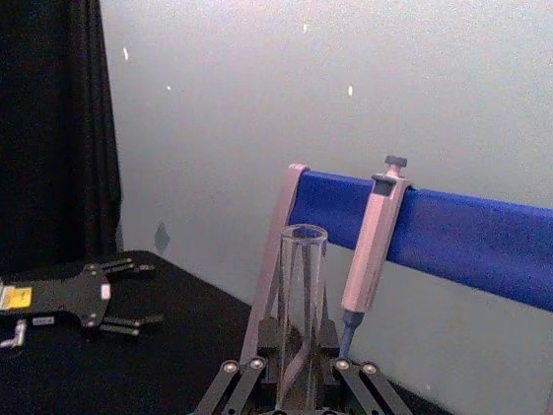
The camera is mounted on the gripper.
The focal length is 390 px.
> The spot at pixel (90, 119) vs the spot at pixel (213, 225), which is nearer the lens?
the spot at pixel (213, 225)
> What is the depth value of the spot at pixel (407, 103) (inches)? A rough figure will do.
17 inches
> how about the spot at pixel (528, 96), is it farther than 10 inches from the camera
yep
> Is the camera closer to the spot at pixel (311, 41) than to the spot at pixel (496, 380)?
nope
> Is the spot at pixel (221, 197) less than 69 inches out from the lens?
yep
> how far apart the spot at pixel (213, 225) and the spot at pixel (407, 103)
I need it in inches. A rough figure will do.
17 inches
